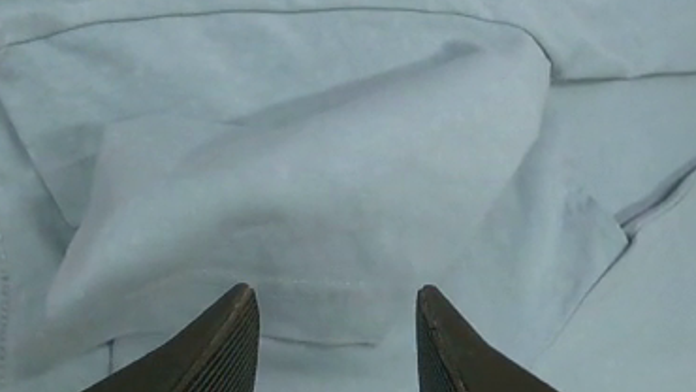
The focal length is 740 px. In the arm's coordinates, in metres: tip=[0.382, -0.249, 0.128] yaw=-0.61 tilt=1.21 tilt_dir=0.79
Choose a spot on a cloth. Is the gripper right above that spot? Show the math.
Cloth: at (140, 65)
Where the gripper would land: (208, 354)
Offset right in the picture ≈ -0.032 m
Offset up in the picture ≈ 0.093 m
Picture right, in the arm's axes = (cos(yaw), sin(yaw)) = (cos(-0.61), sin(-0.61)) = (0.820, -0.573)
Picture up, in the arm's axes = (-sin(yaw), cos(yaw)) = (0.573, 0.820)
Move = offset right · picture right + offset up · picture up = -0.032 · (0.820, -0.573) + 0.093 · (0.573, 0.820) = (0.027, 0.095) m
New position = tip + move = (0.382, -0.249) + (0.027, 0.095) = (0.409, -0.154) m
Distance to move = √(0.027² + 0.095²) = 0.099 m
Lined up (within 0.02 m)? 0.099 ≥ 0.02, so no
